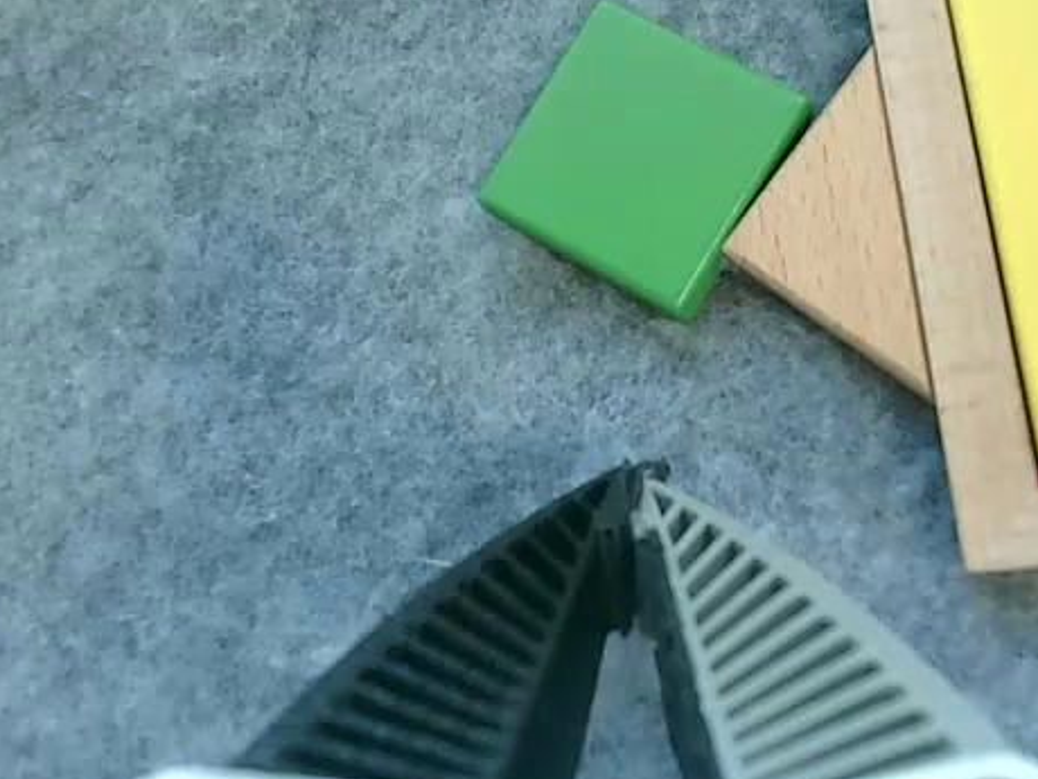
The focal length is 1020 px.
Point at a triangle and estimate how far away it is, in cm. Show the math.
Pixel: (840, 235)
Edges: (725, 253), (901, 223)
Apparent span = √((901 - 725)² + (253 - 223)²) = 179 px
Real span ≈ 2.4 cm
Distance = focal length × real span / apparent span = 1020 × 2.4 / 179 = 13.7 cm
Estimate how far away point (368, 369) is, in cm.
16.3
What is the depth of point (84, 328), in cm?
17.9
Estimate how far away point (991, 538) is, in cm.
12.5
